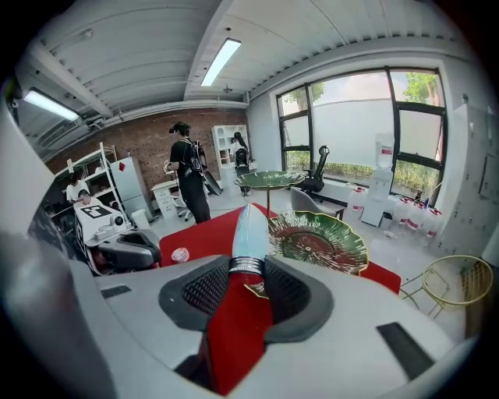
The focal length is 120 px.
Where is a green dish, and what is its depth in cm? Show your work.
Pixel: (270, 179)
Edges: (235, 180), (302, 180)
Size in the image = 302 - 235 = 67 px
True size: about 16.4 cm
Depth = focal length * true size / size in the image = 120 * 16.4 / 67 = 29.4 cm
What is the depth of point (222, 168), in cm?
322.7
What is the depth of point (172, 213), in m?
2.56
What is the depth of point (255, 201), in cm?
275.6
